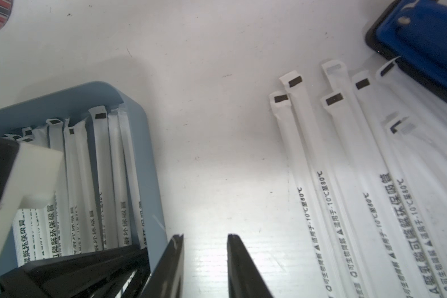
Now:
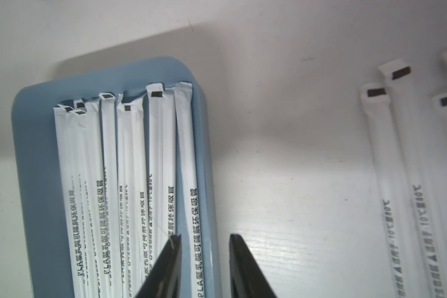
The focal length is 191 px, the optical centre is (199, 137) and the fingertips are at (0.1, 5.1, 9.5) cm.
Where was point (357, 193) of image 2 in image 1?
[278, 185]
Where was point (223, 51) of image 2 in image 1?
[157, 74]
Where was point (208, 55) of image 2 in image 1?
[145, 78]
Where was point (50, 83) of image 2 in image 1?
out of view
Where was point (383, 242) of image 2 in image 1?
[303, 225]
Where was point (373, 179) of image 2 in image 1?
[289, 172]
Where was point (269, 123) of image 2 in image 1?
[202, 132]
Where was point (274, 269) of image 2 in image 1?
[221, 267]
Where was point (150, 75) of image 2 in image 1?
[92, 99]
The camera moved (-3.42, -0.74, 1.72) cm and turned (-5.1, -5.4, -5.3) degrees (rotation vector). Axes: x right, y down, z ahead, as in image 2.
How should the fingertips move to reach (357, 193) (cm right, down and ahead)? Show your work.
Same point in image 1: (278, 185)
Lens distortion: small
Without the rotation = (278, 185) rotated by (5.1, 5.4, 5.3) degrees = (294, 177)
Shift in x = 294 - 357 = -63 px
Pixels from centre = 294 - 199 = 95 px
Depth = (focal length * move right - pixels from centre * move ahead) / shift = (191 * (-3.42) - 95 * 1.72) / (-63) = (-653.22 - 163.4) / (-63) = -816.62 / (-63) = 13.0 cm
Right of the camera ~ 10.8 cm
Down from the camera ~ 3.5 cm
From the fingertips = (right, down, depth) - fingertips = (10.8, 3.5, 13.0) - (0.1, 5.1, 9.5) = (10.7, -1.6, 3.5) cm
Between the fingers? no
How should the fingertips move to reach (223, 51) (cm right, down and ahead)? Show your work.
Same point in image 1: (157, 74)
Lens distortion: small
Without the rotation = (157, 74) rotated by (5.1, 5.4, 5.3) degrees = (181, 53)
Shift in x = 181 - 223 = -42 px
Pixels from centre = 181 - 199 = -18 px
Depth = (focal length * move right - pixels from centre * move ahead) / shift = (191 * (-3.42) - (-18) * 1.72) / (-42) = (-653.22 - (-30.96)) / (-42) = -622.26 / (-42) = 14.8 cm
Right of the camera ~ 1.9 cm
Down from the camera ~ -6.2 cm
From the fingertips = (right, down, depth) - fingertips = (1.9, -6.2, 14.8) - (0.1, 5.1, 9.5) = (1.8, -11.3, 5.3) cm
Between the fingers? no
